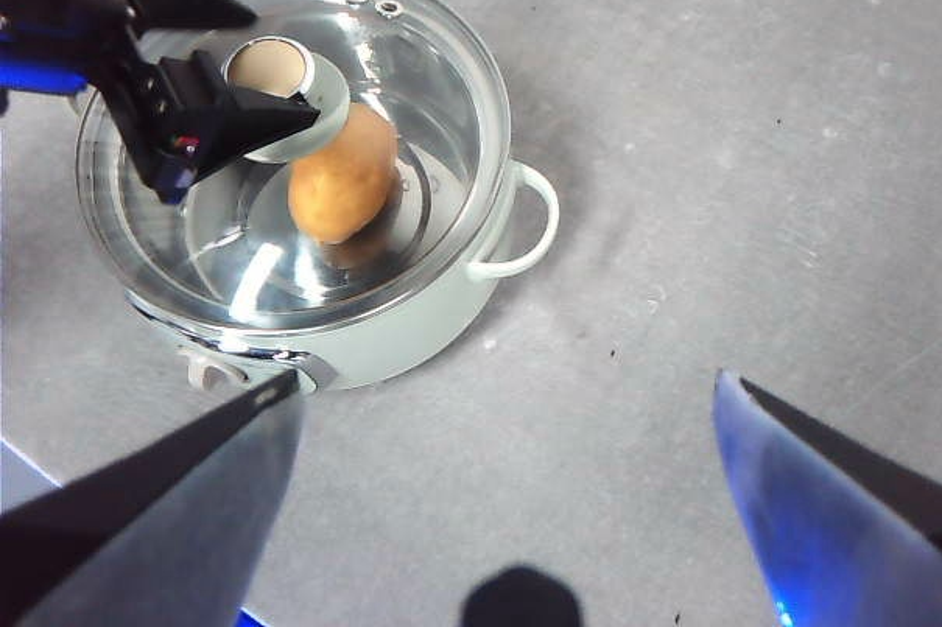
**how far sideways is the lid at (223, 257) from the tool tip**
The lateral move that lines the hand up with the lid at (223, 257) is 18.7 cm left.

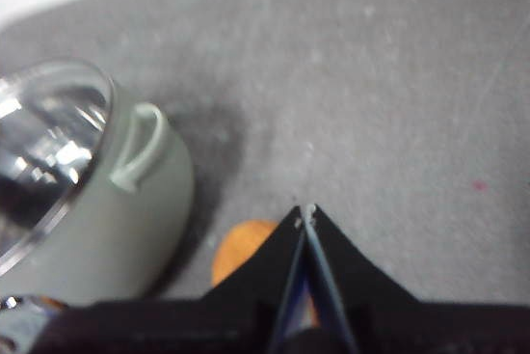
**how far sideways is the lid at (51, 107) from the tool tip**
The lateral move that lines the hand up with the lid at (51, 107) is 24.5 cm left.

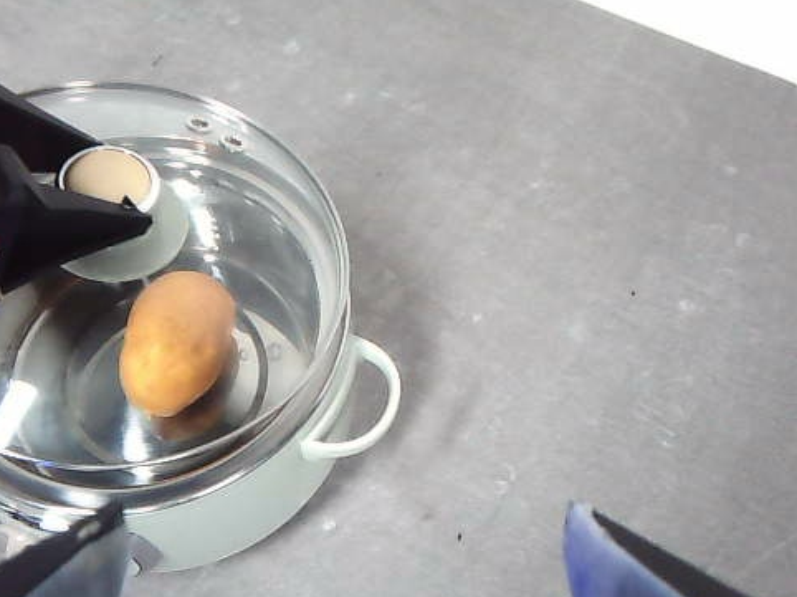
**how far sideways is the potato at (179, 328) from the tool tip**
The lateral move that lines the hand up with the potato at (179, 328) is 9.7 cm left.

